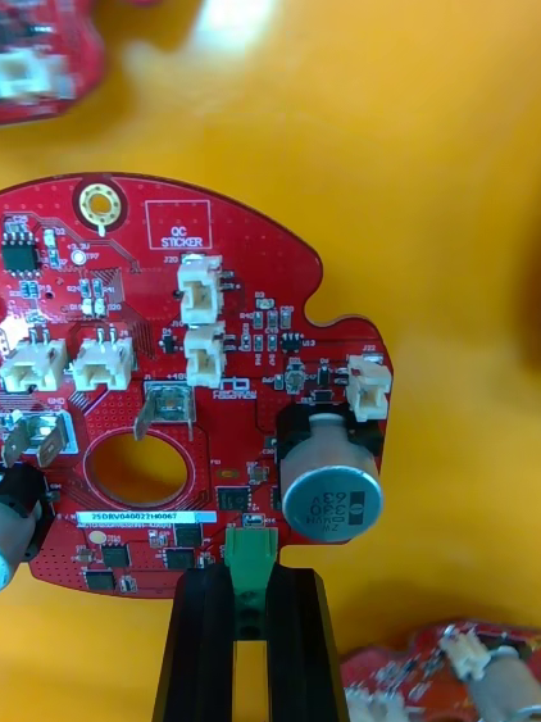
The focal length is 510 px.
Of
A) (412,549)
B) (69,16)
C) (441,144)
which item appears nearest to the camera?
(69,16)

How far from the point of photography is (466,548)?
0.131 m

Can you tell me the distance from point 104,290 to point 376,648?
0.106 metres

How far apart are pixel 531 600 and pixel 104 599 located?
0.376 feet

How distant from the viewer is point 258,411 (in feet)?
0.316

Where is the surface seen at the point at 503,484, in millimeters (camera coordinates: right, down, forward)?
(56, 29, 123)

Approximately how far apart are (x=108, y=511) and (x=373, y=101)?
9.5 centimetres

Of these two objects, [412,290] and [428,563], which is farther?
[428,563]

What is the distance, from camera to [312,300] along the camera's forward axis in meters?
0.102

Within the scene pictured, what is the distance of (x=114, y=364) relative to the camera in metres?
0.085

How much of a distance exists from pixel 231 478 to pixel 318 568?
4.5 centimetres

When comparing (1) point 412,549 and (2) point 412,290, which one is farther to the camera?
(1) point 412,549

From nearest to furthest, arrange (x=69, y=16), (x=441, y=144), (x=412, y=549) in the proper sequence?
(x=69, y=16) → (x=441, y=144) → (x=412, y=549)

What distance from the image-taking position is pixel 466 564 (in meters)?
0.133

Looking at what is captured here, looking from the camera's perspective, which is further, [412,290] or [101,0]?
[412,290]

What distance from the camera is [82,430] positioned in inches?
3.77

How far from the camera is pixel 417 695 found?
135 millimetres

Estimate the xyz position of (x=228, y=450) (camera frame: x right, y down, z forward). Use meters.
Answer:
(-0.008, 0.018, 0.100)

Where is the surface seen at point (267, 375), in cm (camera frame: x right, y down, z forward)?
(-0.1, 0.3, 9.3)

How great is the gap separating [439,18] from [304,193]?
3.6 centimetres

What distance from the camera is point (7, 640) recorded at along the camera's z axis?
0.136 m

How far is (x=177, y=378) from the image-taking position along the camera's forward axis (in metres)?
0.092
